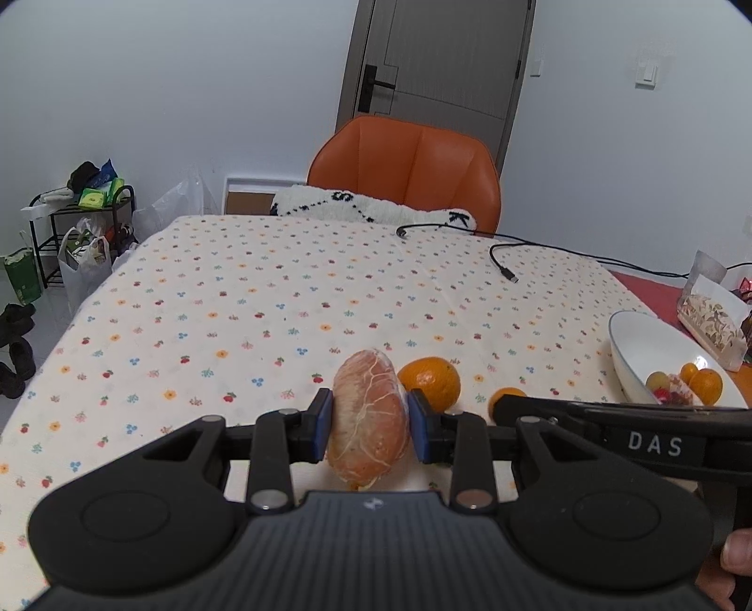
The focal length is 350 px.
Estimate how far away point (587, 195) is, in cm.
108.4
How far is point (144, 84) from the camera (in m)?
1.095
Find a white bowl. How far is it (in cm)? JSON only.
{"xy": [646, 344], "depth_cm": 29.2}
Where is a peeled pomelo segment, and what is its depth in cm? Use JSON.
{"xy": [369, 434], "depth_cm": 12.7}
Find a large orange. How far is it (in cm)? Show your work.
Position in the image: (432, 374)
Endpoints: (410, 362), (458, 398)
Apparent size = sqrt((458 - 410)^2 + (398 - 362)^2) = 60 px
True size ≈ 3.4 cm
Depth = focal length * true size / apparent size = 350 * 3.4 / 60 = 19.8 cm
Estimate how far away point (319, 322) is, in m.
0.264
